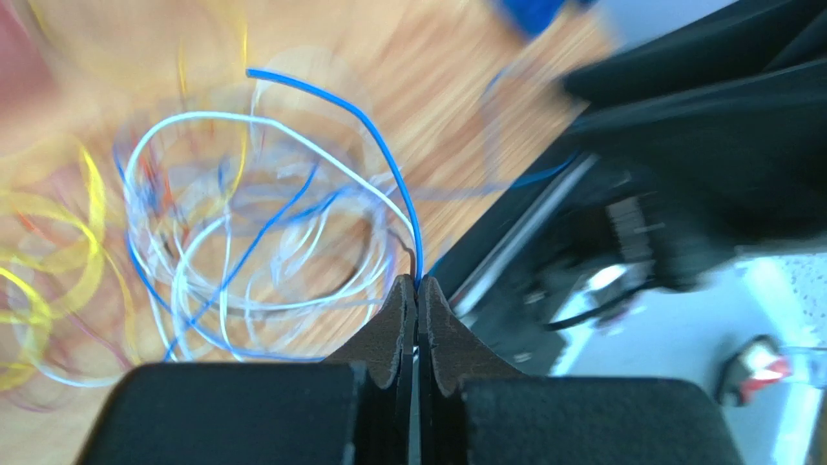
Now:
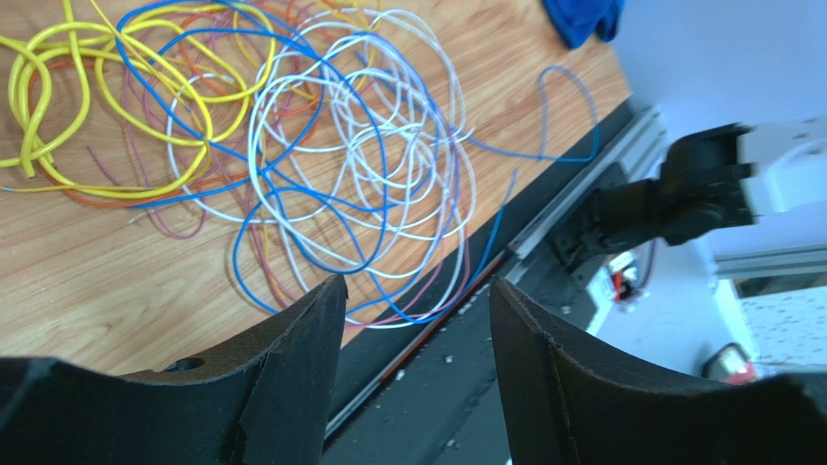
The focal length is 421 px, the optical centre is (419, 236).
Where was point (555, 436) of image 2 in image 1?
on the gripper
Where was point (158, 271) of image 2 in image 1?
[29, 448]
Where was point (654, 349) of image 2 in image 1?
[652, 363]
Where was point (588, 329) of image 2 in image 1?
[557, 367]
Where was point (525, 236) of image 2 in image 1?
[475, 280]
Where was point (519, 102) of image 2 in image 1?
[459, 130]
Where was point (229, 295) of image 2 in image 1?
hidden
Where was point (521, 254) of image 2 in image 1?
[464, 308]
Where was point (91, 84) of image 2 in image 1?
out of view
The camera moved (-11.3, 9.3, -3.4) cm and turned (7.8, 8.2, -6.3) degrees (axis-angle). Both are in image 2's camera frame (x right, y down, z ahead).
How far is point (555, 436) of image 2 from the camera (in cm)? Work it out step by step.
In image 1: it moves with the camera, so can't triangulate
Depth by eye: about 7.8 cm
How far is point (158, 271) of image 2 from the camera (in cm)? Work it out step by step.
In image 1: (29, 448)
Lens distortion: small
Corrected for the turn = (29, 448) rotated by (-7.8, -8.2, 6.3) degrees = (-177, 511)
Shift in x = -177 - 158 = -335 px
Pixels from centre = -177 - 419 = -596 px
Depth = (focal length * move right - pixels from centre * move ahead) / shift = (421 * (-11.3) - (-596) * (-3.4)) / (-335) = (-4757.3 - 2026.4) / (-335) = -6783.7 / (-335) = 20.2 cm
